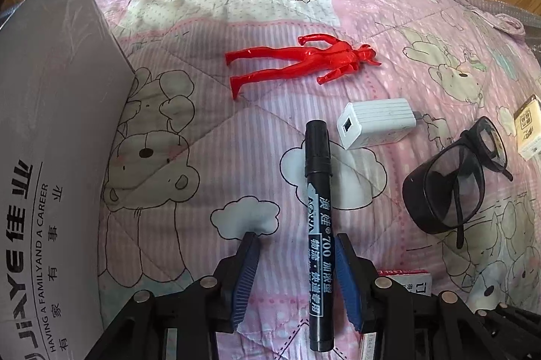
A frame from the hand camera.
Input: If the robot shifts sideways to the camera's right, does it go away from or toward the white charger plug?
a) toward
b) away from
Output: a
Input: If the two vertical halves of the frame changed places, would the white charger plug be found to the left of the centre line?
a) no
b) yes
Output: b
